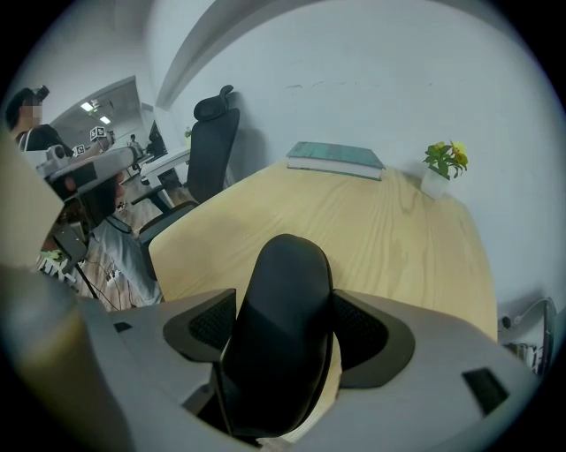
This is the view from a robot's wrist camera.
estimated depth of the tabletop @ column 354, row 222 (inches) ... 8
